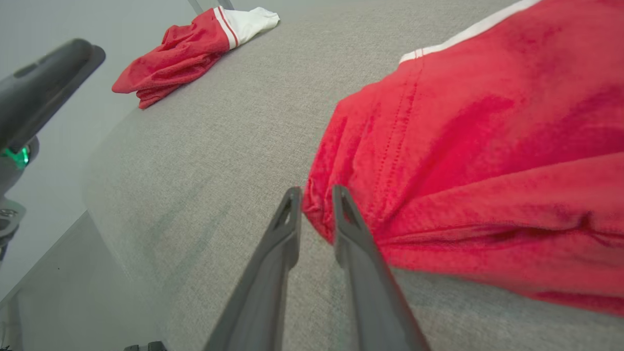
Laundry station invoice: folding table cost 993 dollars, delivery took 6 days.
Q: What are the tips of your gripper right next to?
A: The edge of a red cloth
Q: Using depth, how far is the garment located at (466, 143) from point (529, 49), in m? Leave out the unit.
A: 0.058
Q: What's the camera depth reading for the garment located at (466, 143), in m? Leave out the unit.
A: 0.107
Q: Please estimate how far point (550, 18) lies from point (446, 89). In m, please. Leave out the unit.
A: 0.059
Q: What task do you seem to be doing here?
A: Handling or folding clothes
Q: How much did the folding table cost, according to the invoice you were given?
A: The folding table cost 993 dollars.
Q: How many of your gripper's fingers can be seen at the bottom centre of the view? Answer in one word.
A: Two
